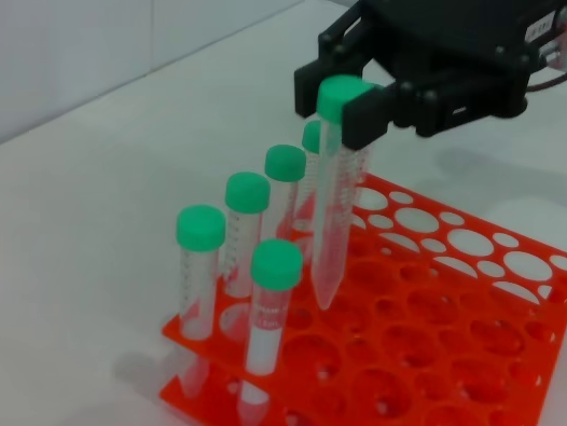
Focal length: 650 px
[INFO] closest to lens, the spot at pixel column 15, row 120 or the test tube rack at column 423, row 358: the test tube rack at column 423, row 358
[INFO] the spot at pixel column 438, row 15 or the spot at pixel column 332, row 3 in front: the spot at pixel column 438, row 15
[INFO] the test tube rack at column 423, row 358 to the spot at pixel column 38, row 378 straight line: 20 cm
[INFO] farther target (the spot at pixel column 38, row 378, the spot at pixel column 231, row 37): the spot at pixel column 231, row 37
[INFO] the spot at pixel column 373, row 333 camera range: 32 cm
[INFO] the spot at pixel column 418, row 9 depth: 29 cm
